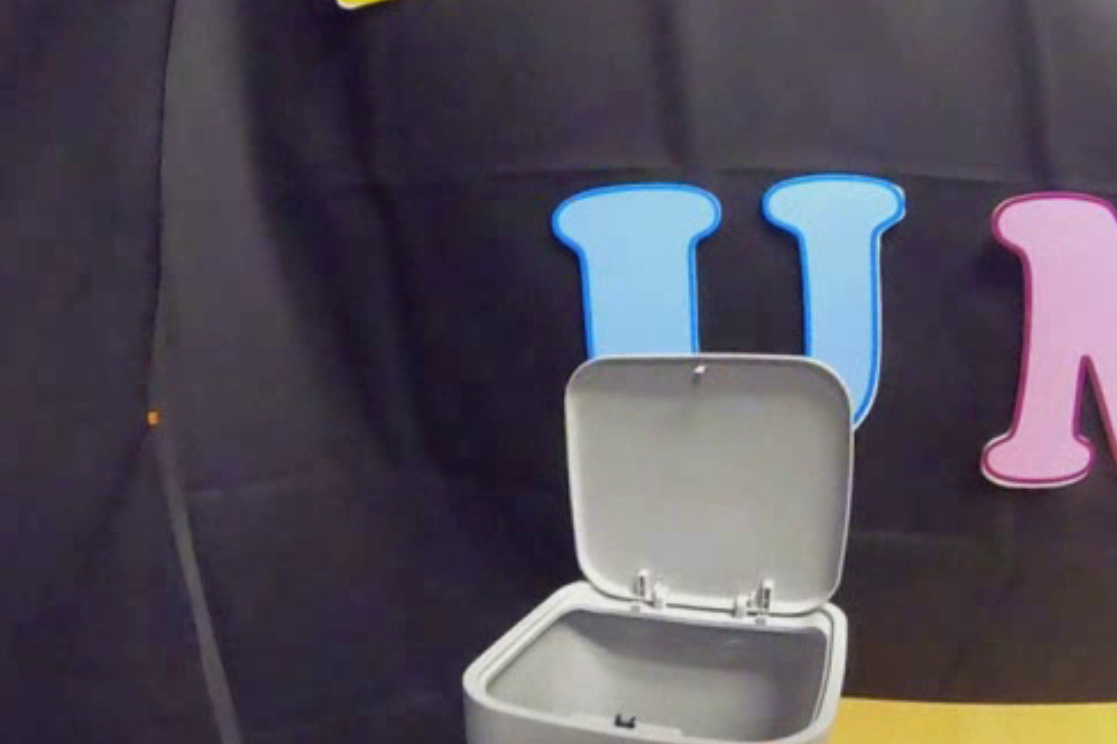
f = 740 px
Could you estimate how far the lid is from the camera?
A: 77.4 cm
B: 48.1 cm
B
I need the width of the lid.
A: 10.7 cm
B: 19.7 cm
B
